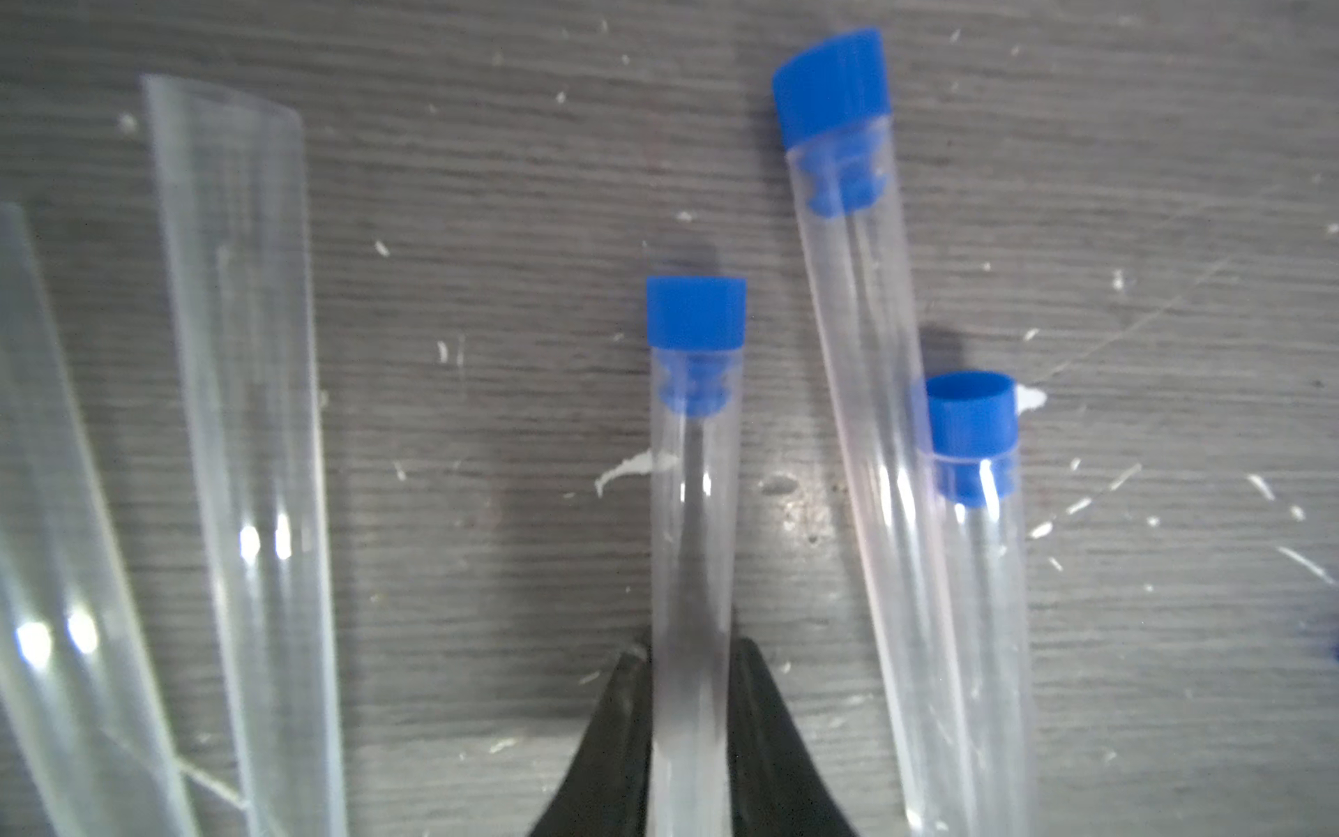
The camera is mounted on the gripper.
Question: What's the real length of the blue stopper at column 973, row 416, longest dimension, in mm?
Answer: 25 millimetres

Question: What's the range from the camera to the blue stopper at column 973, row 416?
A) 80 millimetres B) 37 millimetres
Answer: A) 80 millimetres

